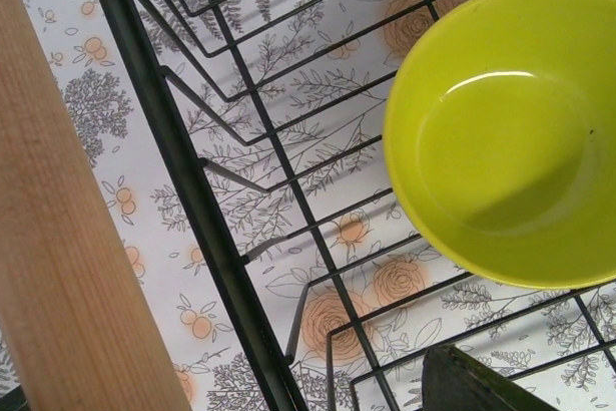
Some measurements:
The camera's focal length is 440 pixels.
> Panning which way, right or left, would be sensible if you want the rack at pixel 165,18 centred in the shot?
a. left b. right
a. left
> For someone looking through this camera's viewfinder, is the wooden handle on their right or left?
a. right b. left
b. left
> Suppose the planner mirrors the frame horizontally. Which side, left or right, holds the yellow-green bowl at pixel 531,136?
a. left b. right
a. left
